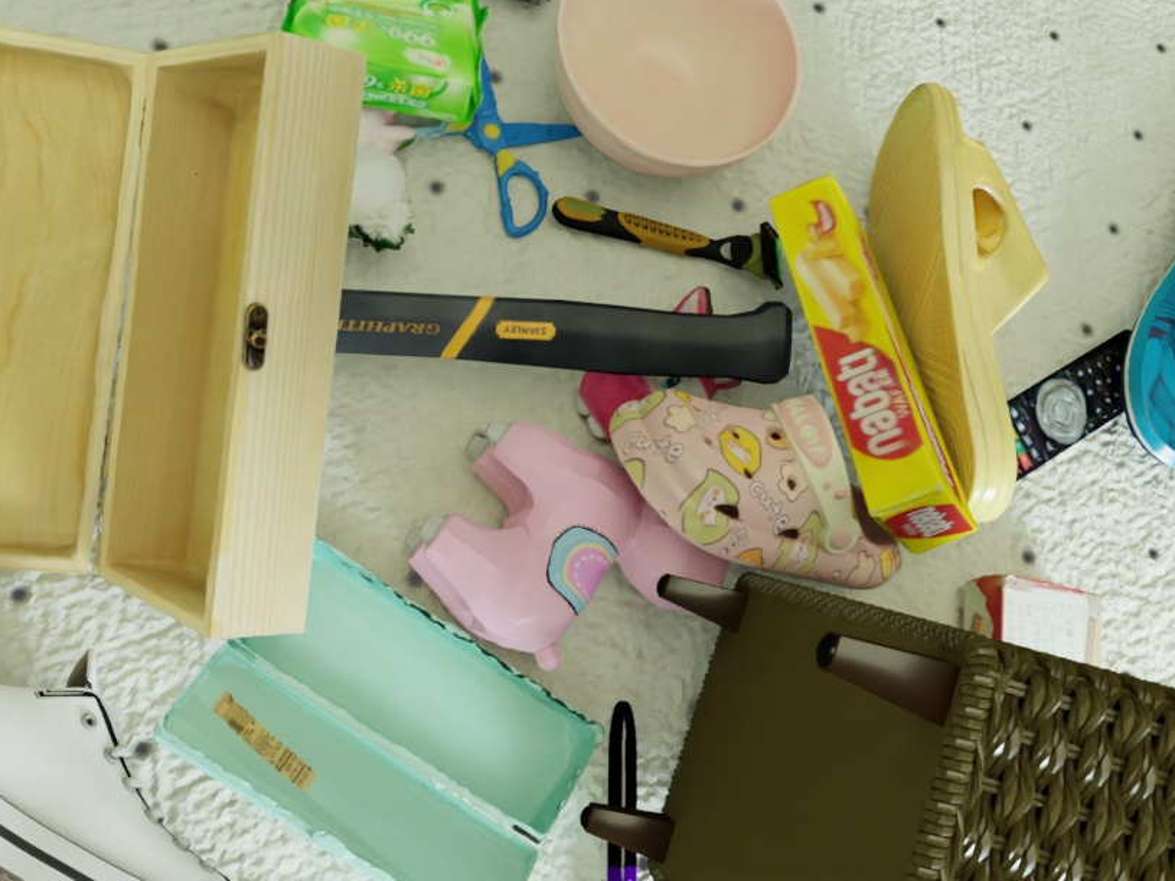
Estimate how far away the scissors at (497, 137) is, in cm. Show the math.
Edge pixels: (417, 127), (531, 233)
Physical size across the view ≈ 9.1 cm
Apparent size = sqrt((531 - 417)^2 + (233 - 127)^2) = 156 px
Focal length ≈ 1320 px
Depth = focal length * physical size / apparent size = 1320 * 9.1 / 156 = 77.0 cm
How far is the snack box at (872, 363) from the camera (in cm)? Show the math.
Edge pixels: (798, 185), (932, 548)
Physical size across the view ≈ 21.5 cm
Apparent size = sqrt((932 - 798)^2 + (548 - 185)^2) = 387 px
Depth = focal length * physical size / apparent size = 1320 * 21.5 / 387 = 73.3 cm
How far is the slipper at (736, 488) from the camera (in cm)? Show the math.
Edge pixels: (614, 413), (898, 570)
Physical size across the view ≈ 17.0 cm
Apparent size = sqrt((898 - 614)^2 + (570 - 413)^2) = 325 px
Depth = focal length * physical size / apparent size = 1320 * 17.0 / 325 = 69.0 cm
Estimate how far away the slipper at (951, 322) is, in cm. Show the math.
Edge pixels: (887, 128), (1017, 477)
Physical size across the view ≈ 22.4 cm
Apparent size = sqrt((1017 - 887)^2 + (477 - 128)^2) = 372 px
Depth = focal length * physical size / apparent size = 1320 * 22.4 / 372 = 79.5 cm
